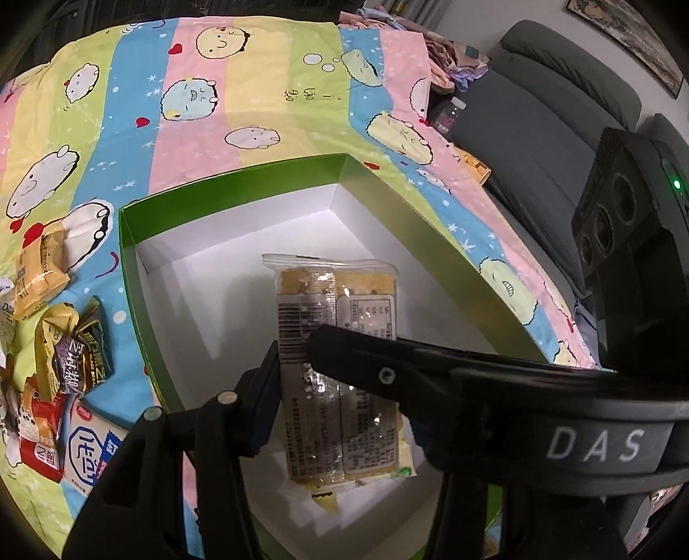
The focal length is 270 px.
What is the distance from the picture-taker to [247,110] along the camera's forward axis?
0.374 meters

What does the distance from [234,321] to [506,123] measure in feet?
2.368

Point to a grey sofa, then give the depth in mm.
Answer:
(538,112), 468 mm

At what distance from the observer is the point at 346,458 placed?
9.5 centimetres

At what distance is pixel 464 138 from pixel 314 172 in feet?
1.703

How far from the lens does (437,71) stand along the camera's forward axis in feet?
1.504

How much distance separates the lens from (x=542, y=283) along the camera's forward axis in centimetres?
38.2

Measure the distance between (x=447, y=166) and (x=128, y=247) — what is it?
0.582 meters

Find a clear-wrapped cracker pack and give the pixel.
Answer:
(336,424)

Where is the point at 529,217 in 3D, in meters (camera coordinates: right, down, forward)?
(0.441, -0.156, 0.505)

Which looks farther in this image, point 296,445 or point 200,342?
point 200,342

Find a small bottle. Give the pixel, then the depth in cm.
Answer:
[448, 116], 53.0 cm

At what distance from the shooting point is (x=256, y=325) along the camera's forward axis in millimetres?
177

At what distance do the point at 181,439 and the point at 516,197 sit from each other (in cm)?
69.2

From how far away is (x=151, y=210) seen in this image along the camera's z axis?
5.26 inches

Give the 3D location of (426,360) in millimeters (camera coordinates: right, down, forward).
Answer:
(22, 21, 67)

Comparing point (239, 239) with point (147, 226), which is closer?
point (147, 226)

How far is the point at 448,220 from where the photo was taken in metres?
0.353

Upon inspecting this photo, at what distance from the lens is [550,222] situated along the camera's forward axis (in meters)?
0.469

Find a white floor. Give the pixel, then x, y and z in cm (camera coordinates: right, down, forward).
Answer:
(267, 224), at (-6.9, -5.2, 22.2)

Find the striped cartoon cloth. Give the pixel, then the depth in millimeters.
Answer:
[215, 107], 346 millimeters

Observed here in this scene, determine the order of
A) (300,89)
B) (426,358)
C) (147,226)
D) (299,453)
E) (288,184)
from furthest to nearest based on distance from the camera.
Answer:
1. (300,89)
2. (288,184)
3. (147,226)
4. (299,453)
5. (426,358)
